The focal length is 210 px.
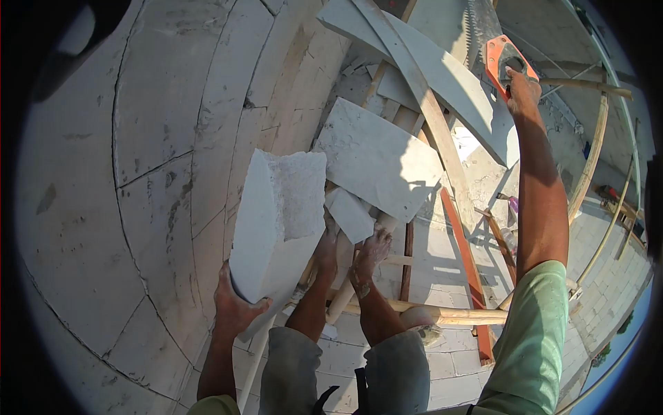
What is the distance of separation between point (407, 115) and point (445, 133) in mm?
156

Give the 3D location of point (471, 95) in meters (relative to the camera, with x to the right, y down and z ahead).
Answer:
(0.288, -0.244, 0.344)

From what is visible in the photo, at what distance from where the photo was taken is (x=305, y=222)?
14.41 inches

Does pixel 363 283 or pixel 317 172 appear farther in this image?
pixel 363 283

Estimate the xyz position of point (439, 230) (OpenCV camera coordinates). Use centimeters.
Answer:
(134.7, 30.3, 258.5)

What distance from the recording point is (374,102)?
501 mm

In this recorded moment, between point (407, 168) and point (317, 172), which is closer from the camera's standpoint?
point (317, 172)

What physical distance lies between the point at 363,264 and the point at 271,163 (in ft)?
1.595

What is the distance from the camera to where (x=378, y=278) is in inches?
59.00

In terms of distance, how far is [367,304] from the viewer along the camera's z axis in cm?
53.7

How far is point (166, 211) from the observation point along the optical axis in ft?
1.036

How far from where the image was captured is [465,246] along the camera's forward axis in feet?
5.393

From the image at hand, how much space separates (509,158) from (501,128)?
0.074m

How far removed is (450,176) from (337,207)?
303 millimetres

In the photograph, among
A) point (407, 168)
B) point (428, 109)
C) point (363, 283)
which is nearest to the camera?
point (428, 109)

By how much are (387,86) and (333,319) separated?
970 millimetres

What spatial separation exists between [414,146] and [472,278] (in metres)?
1.500

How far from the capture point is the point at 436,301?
143.1 centimetres

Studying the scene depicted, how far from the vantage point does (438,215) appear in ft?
8.509

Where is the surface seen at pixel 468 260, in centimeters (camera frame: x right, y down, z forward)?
(111.3, 44.8, 153.4)

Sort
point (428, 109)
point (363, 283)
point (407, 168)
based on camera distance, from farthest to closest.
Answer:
1. point (363, 283)
2. point (407, 168)
3. point (428, 109)

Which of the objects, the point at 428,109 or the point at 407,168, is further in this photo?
the point at 407,168

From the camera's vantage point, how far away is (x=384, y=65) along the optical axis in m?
0.457
